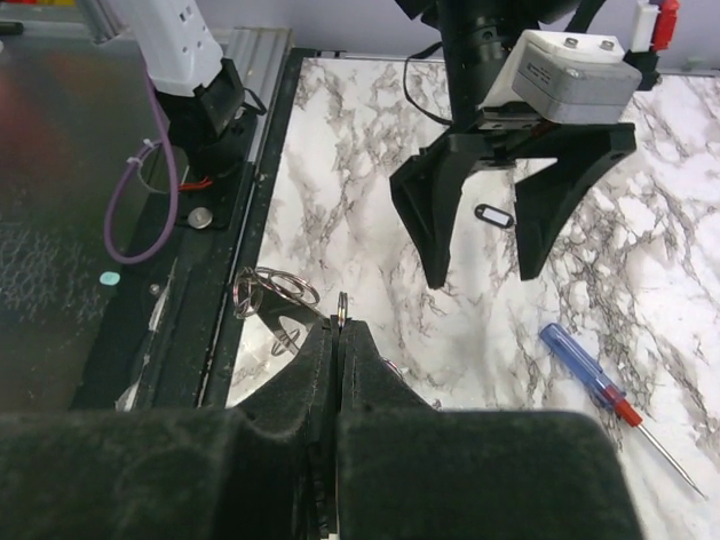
Input: Between point x=661, y=291 and point x=21, y=105, how far is it in mm?
Output: 890 millimeters
Input: Which of point x=661, y=291 and point x=453, y=190 is at the front, depth-wise?
Output: point x=453, y=190
Input: Which lies at a shorter distance from the camera: point x=21, y=105 or point x=348, y=307?
Output: point x=348, y=307
Input: Find the real distance, not the image one, between point x=590, y=382 and point x=291, y=229. In mm, please.
Output: 365 millimeters
Input: Quick one: depth of point x=590, y=382 in mm?
Output: 435 millimeters
